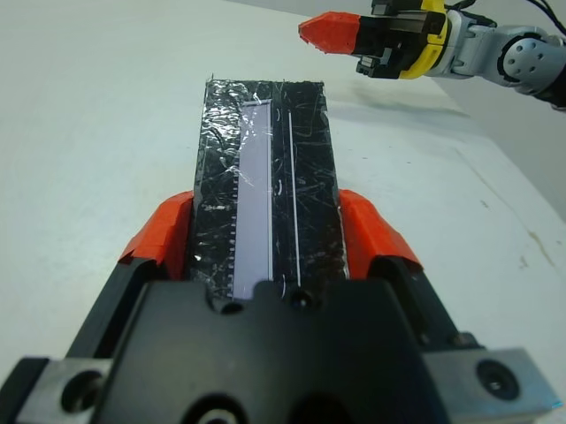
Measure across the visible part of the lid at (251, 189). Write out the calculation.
Real size ≈ 6.2 cm
Endpoints: (195, 189), (338, 189)
Apparent size = 338 − 195 = 143 px
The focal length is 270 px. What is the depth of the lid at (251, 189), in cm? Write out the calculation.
Depth = focal length × real size / apparent size = 270 × 6.2 / 143 = 11.7 cm
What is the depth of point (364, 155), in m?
0.207
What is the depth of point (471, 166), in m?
0.218
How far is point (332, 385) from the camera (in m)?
0.043
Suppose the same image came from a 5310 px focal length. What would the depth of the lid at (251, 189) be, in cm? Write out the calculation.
Depth = focal length × real size / apparent size = 5310 × 6.2 / 143 = 230.2 cm
